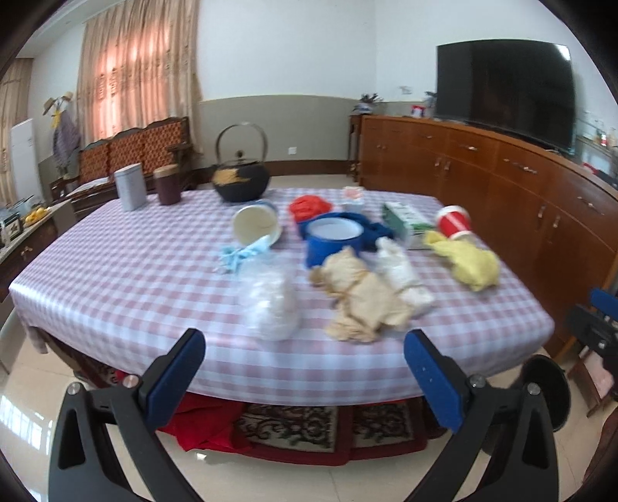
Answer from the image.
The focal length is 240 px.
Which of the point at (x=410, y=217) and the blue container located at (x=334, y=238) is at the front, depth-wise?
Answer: the blue container located at (x=334, y=238)
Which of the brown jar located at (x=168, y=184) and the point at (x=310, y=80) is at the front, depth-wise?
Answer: the brown jar located at (x=168, y=184)
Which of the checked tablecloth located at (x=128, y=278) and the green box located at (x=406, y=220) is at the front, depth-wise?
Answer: the checked tablecloth
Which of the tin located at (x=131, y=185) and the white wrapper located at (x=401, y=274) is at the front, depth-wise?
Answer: the white wrapper
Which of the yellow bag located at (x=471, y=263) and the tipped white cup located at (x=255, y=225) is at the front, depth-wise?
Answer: the yellow bag
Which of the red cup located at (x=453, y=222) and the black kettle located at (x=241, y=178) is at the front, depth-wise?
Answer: the red cup
